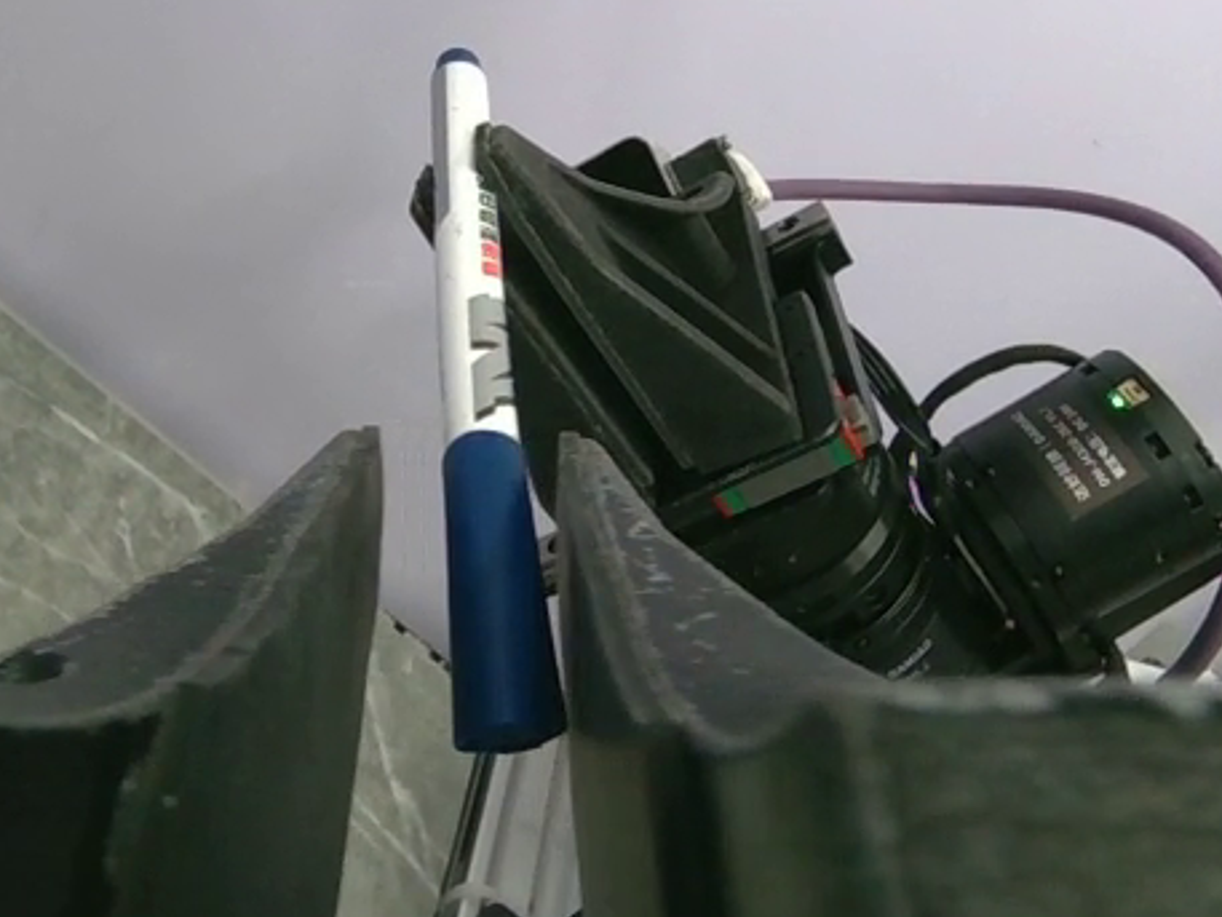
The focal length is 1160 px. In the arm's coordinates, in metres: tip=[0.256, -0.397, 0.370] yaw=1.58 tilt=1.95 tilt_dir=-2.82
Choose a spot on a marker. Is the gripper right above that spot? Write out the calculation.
Marker: at (498, 616)
Spot straight below the gripper: (463, 463)
Gap right in the picture ≈ 0.010 m
Gap up in the picture ≈ -0.020 m
Picture right, in the arm's axes = (cos(yaw), sin(yaw)) = (cos(1.58), sin(1.58)) = (-0.009, 1.000)
Picture up, in the arm's axes = (-sin(yaw), cos(yaw)) = (-1.000, -0.009)
Move = gap right × picture right + gap up × picture up = 0.010 × (-0.009, 1.000) + (-0.020) × (-1.000, -0.009) = (0.020, 0.010) m
New position = tip + move = (0.256, -0.397) + (0.020, 0.010) = (0.276, -0.387) m
Distance to move = √(0.020² + 0.010²) = 0.022 m
Lined up (within 0.02 m)? 0.022 ≥ 0.02, so no
